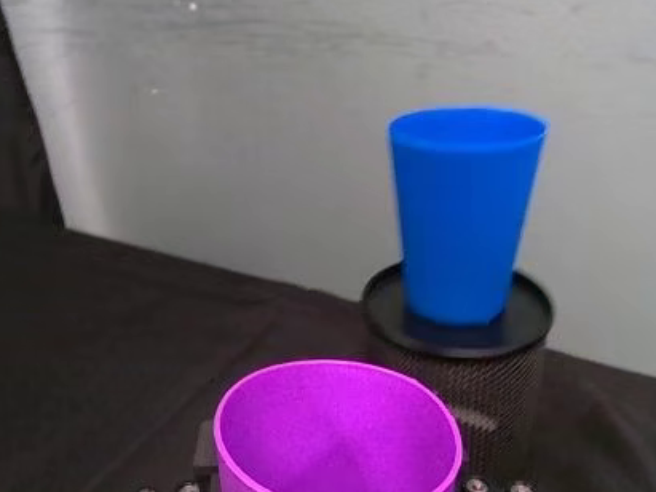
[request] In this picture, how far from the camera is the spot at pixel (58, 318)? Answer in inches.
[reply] 18.1 in
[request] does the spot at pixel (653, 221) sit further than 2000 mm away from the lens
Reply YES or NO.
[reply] NO
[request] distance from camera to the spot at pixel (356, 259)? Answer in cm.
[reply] 82.2 cm
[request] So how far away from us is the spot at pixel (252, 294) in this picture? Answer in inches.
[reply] 18.8 in
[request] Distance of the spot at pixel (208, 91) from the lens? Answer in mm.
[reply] 823 mm
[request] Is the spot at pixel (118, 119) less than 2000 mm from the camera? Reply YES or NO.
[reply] YES
